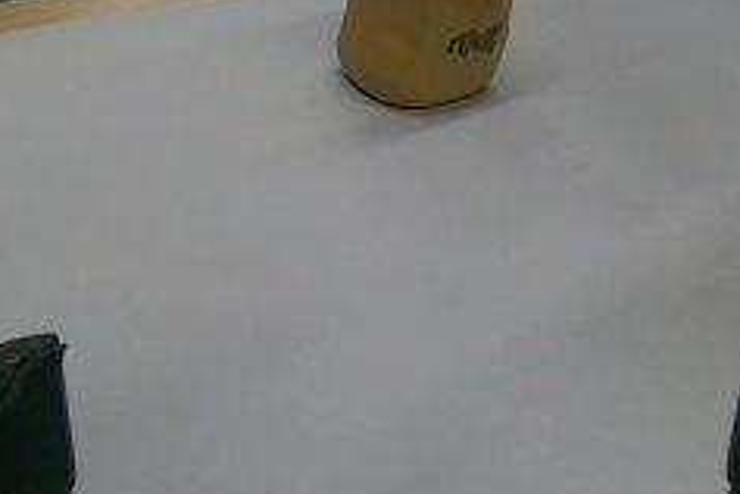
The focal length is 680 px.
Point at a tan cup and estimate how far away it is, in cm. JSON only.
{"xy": [432, 26], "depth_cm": 30.5}
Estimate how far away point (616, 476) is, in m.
0.191
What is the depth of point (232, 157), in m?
0.291
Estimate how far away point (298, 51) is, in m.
0.372
